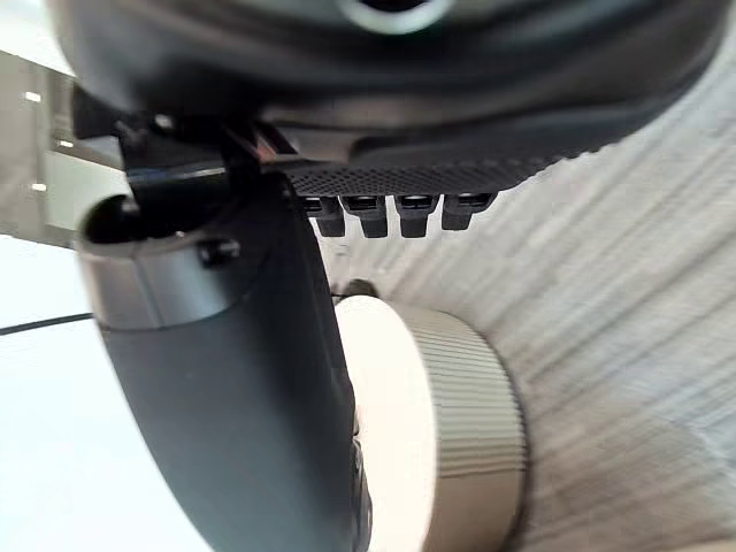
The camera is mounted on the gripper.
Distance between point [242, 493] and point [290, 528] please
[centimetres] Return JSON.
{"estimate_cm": 1.4}
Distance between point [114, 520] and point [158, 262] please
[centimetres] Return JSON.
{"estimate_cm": 108.7}
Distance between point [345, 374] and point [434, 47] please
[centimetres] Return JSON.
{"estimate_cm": 6.6}
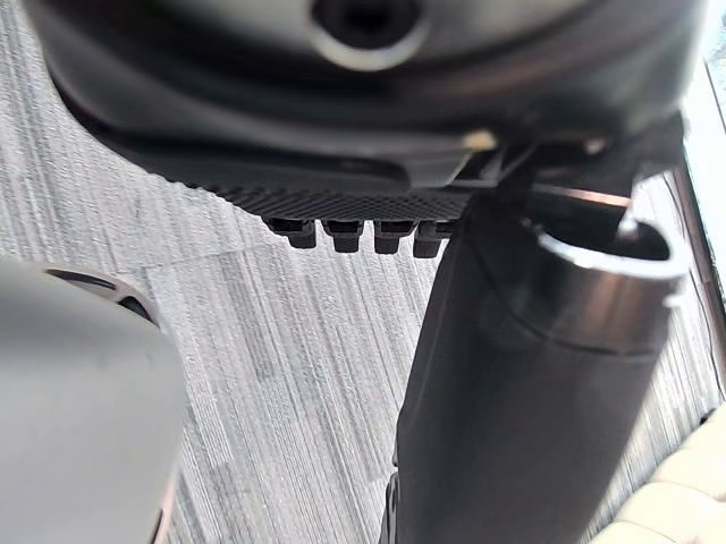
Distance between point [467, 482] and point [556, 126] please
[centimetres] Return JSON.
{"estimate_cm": 5.2}
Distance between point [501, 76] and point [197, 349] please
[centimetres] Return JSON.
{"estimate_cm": 58.7}
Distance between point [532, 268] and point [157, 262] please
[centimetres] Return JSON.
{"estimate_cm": 58.9}
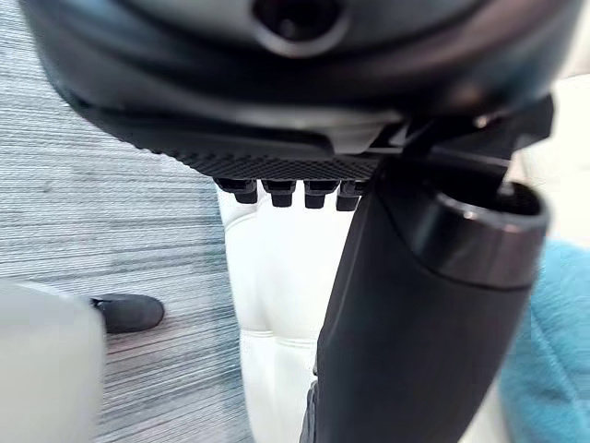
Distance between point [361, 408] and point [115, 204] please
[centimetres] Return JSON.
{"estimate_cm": 59.5}
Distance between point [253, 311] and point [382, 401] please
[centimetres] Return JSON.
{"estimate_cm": 39.2}
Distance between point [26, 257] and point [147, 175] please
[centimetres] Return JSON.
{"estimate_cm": 23.7}
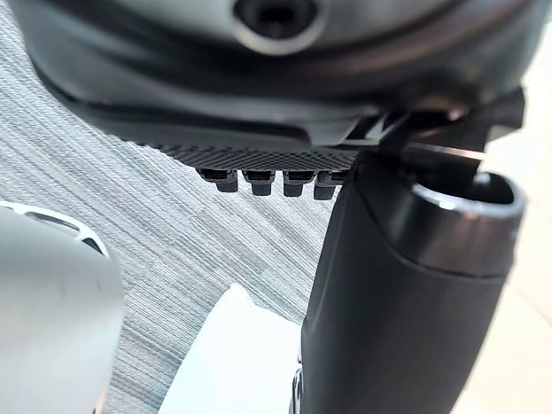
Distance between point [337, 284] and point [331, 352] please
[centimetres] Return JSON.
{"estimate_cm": 1.7}
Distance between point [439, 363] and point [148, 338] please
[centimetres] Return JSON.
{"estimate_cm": 58.3}
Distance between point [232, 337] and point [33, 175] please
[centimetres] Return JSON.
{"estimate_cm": 44.0}
